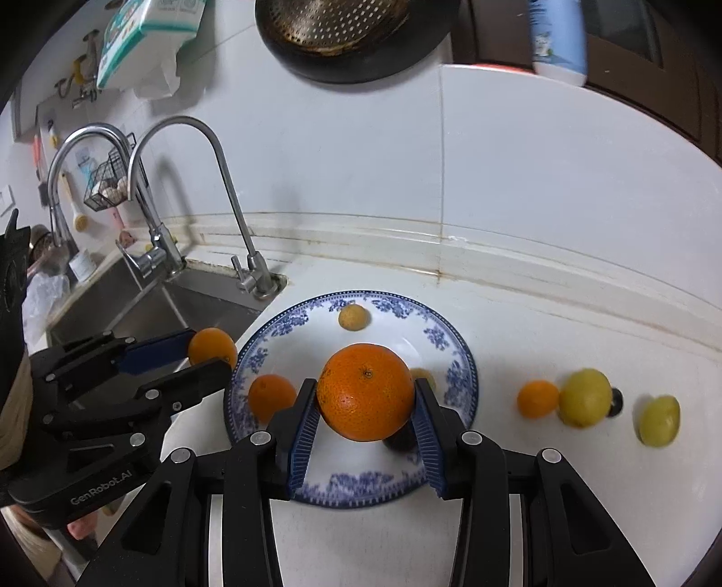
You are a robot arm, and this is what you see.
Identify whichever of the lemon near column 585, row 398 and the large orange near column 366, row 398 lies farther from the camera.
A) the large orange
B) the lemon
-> B
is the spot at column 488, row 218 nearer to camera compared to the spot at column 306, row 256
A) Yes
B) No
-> A
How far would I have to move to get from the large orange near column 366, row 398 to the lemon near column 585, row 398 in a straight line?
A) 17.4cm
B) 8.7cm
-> A
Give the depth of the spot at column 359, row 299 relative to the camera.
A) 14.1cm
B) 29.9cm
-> B
